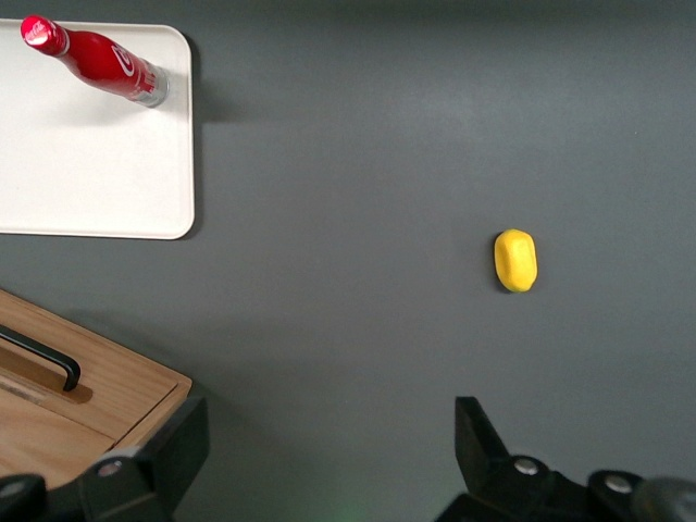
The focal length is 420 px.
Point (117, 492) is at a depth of 9 centimeters.
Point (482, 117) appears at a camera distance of 54 centimeters.
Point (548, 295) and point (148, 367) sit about 56 centimeters from each other.
